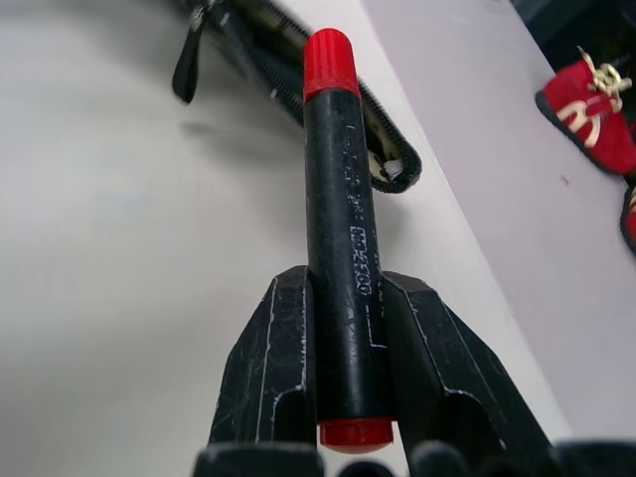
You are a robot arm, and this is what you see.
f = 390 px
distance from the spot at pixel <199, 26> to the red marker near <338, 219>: 0.155 meters
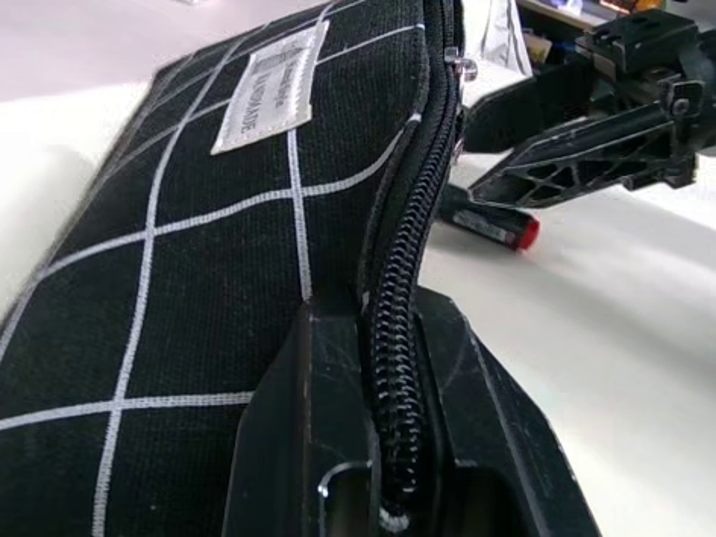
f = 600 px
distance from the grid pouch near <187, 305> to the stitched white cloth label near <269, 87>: 0.069 meters
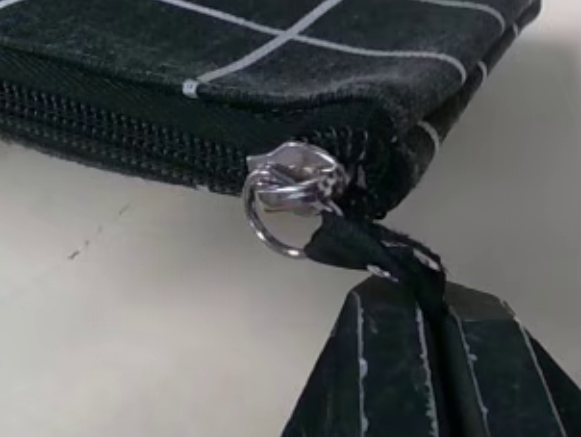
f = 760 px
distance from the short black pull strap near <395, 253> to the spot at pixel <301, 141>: 0.020 meters
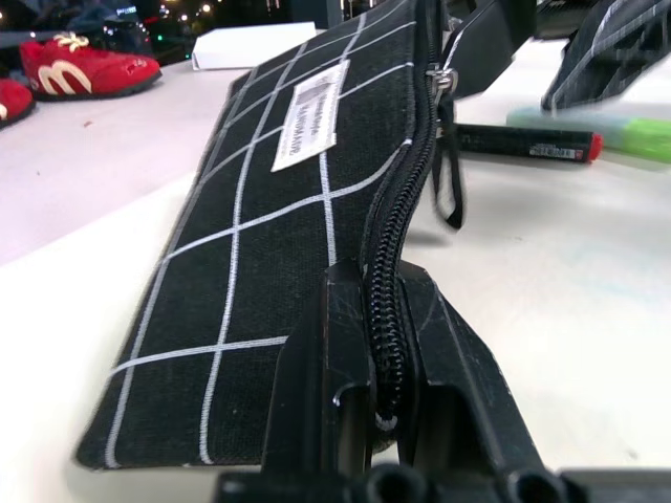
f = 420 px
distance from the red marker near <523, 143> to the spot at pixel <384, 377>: 0.230 meters
